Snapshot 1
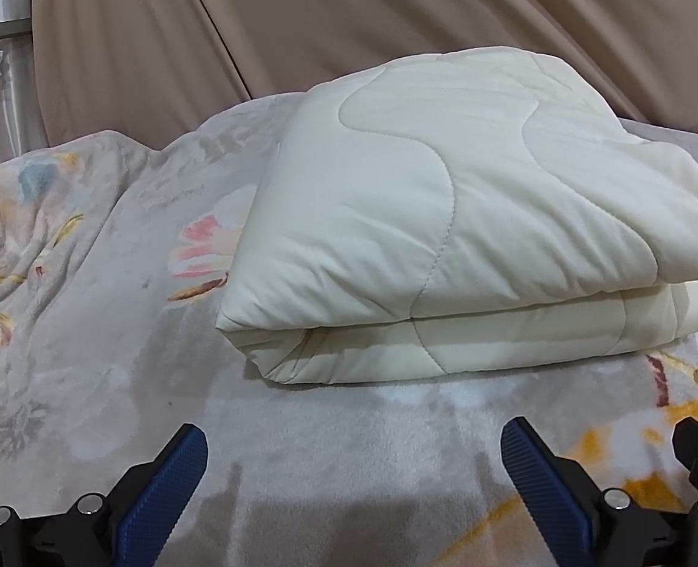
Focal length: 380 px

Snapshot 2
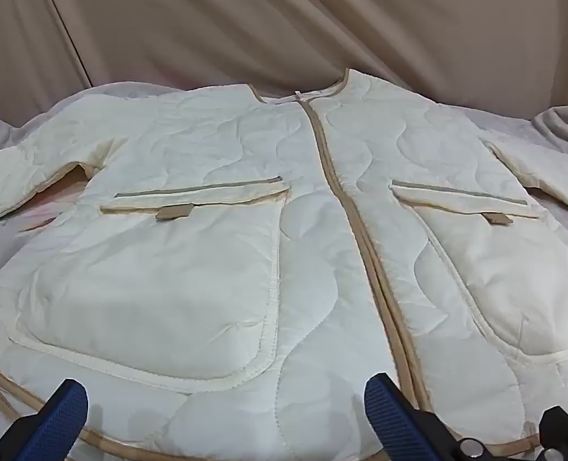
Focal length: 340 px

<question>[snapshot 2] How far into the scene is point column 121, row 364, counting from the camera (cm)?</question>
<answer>11.6</answer>
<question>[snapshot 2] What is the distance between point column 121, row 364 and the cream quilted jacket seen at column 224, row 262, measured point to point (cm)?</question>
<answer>7.3</answer>
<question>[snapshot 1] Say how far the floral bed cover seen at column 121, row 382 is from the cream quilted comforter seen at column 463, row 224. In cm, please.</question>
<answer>21.3</answer>
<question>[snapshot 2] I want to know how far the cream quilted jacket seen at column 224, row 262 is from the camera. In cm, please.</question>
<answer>16.9</answer>
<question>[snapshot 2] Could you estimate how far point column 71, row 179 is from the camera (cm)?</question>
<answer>36.7</answer>
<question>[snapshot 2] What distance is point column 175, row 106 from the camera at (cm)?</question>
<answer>48.8</answer>
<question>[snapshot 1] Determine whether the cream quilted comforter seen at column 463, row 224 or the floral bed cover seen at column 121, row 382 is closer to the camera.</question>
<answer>cream quilted comforter</answer>
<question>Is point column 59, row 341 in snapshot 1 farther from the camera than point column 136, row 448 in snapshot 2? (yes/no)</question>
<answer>Yes.</answer>
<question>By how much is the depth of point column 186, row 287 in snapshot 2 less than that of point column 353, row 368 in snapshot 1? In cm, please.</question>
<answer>2.4</answer>
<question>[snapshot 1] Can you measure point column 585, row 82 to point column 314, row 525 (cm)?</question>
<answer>32.4</answer>
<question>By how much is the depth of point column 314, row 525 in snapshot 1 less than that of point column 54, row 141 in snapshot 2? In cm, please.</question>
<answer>29.5</answer>
